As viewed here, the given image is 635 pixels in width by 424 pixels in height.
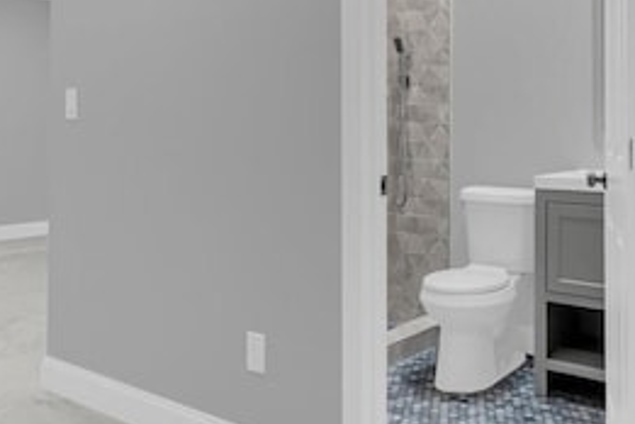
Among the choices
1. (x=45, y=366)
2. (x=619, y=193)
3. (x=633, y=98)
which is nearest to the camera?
(x=633, y=98)

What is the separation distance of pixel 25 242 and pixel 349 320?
21.1 feet

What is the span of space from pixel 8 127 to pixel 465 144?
5665mm

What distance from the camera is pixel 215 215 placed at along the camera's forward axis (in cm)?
264

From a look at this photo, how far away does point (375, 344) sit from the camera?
227 centimetres

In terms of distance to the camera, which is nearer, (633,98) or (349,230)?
(633,98)

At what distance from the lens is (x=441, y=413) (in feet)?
9.90

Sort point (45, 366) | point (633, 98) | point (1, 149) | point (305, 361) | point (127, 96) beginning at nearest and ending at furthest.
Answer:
1. point (633, 98)
2. point (305, 361)
3. point (127, 96)
4. point (45, 366)
5. point (1, 149)

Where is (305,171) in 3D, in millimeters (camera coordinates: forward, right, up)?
(2335, -30, 129)

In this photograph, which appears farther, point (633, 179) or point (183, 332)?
point (183, 332)

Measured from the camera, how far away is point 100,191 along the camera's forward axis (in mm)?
3127

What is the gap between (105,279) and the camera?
3128 millimetres

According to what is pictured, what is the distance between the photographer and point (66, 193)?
3.31 m

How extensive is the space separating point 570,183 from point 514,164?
0.61 meters

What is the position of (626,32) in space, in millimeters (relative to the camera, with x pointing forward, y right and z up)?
(1675, 729, 421)

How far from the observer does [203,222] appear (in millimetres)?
2685

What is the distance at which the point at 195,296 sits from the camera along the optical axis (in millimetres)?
2737

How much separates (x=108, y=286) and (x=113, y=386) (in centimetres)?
39

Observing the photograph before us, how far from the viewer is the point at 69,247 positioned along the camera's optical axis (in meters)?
3.32

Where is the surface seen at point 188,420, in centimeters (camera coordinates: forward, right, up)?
(280, -44, -73)

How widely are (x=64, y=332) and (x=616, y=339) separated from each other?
231 cm

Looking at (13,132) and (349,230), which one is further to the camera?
(13,132)

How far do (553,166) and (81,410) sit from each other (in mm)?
2337
